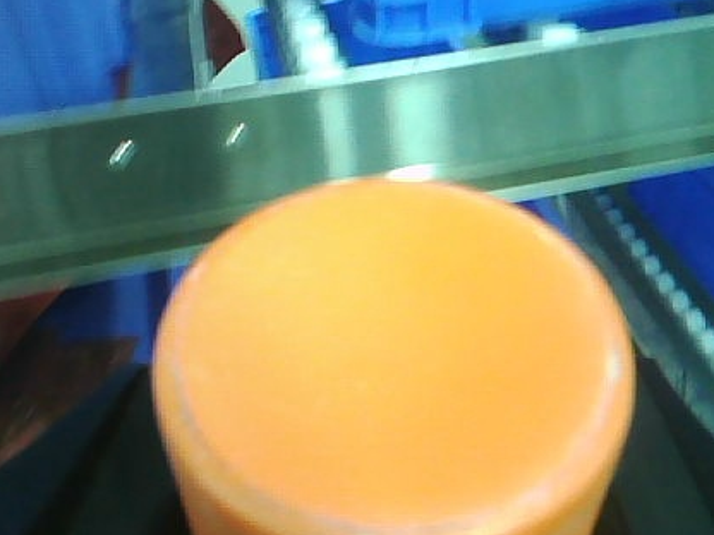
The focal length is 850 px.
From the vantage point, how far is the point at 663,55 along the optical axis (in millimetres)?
476

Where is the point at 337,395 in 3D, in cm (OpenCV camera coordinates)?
(-0.2, 1.2, 7.9)

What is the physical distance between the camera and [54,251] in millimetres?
440

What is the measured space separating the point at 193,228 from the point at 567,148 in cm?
22.3

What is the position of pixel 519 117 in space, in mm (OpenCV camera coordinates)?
(93, -86, 478)

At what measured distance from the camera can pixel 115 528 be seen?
0.09 meters

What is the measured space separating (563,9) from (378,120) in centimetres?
16.1

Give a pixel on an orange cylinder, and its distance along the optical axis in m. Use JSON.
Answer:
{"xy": [395, 366], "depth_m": 0.081}

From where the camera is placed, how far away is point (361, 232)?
0.09m

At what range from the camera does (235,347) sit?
0.273 ft

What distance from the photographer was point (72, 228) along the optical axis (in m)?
0.44

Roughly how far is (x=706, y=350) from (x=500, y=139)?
2.126 ft

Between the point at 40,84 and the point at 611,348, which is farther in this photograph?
the point at 40,84

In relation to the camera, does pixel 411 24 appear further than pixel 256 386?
Yes

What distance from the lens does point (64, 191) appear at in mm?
424

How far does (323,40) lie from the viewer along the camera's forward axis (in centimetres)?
55.1

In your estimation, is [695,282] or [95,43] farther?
[695,282]
